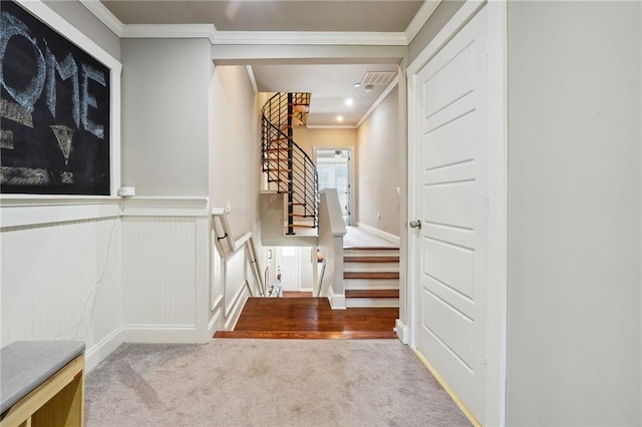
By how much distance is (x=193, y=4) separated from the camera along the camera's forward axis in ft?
6.53

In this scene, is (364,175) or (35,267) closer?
(35,267)

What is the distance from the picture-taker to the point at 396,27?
2271 mm

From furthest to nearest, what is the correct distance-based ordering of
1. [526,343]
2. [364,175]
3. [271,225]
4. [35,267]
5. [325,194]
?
1. [364,175]
2. [271,225]
3. [325,194]
4. [35,267]
5. [526,343]

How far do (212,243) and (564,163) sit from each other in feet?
7.51

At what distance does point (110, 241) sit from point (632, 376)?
9.08 ft

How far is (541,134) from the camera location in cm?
113

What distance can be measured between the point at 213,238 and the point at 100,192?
2.74 ft

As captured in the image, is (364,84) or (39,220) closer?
(39,220)

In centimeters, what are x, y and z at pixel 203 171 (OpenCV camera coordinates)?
(-92, -32, 231)

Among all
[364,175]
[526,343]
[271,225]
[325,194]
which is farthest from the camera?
[364,175]

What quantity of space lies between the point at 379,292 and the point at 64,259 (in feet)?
10.2

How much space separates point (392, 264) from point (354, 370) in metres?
2.26

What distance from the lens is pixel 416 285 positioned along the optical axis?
2.25 metres

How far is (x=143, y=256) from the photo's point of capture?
231 centimetres

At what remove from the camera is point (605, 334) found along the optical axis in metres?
0.91

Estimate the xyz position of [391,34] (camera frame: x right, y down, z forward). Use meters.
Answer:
(0.56, -1.42, 2.35)

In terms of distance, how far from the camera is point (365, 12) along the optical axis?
207 cm

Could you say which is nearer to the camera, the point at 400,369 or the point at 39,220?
the point at 39,220

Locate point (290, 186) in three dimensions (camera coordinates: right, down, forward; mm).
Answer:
(-603, -524, 5848)

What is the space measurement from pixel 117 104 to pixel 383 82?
364 centimetres

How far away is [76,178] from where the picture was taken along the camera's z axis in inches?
72.3

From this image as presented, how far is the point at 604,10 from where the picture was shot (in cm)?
90
